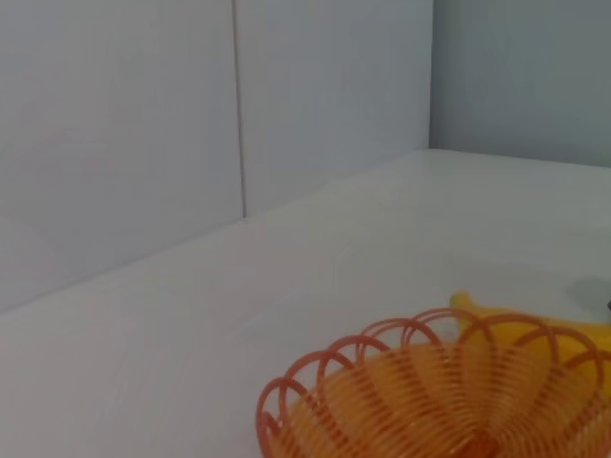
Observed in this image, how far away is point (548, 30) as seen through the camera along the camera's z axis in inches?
35.63

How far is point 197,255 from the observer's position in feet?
2.082

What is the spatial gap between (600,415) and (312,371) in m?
0.162

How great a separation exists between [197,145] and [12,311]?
20.7 centimetres

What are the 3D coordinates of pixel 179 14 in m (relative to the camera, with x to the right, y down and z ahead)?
(-0.098, -0.167, 0.614)

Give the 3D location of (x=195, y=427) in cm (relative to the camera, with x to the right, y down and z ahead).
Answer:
(-5.5, 9.9, 38.8)

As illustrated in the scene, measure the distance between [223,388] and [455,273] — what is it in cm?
22.7

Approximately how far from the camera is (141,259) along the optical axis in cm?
62.9

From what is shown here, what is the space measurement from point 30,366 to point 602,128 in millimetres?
690

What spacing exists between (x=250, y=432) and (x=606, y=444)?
6.55 inches

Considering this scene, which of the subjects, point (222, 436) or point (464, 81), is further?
point (464, 81)

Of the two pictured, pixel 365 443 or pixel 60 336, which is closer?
pixel 365 443

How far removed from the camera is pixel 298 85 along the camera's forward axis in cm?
76.2

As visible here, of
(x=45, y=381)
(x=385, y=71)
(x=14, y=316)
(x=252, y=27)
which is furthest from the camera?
(x=385, y=71)

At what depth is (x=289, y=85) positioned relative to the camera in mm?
750

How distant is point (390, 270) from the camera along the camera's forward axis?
1.950 feet

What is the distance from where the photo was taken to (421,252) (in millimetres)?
631

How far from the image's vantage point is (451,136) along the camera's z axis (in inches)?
39.79

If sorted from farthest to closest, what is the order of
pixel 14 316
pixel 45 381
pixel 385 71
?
pixel 385 71, pixel 14 316, pixel 45 381

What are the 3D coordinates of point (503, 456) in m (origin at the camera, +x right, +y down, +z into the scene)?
(0.085, 0.098, 0.337)

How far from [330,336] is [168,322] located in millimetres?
109

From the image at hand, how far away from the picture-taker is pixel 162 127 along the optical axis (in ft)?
2.038

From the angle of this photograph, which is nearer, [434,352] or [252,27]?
[434,352]
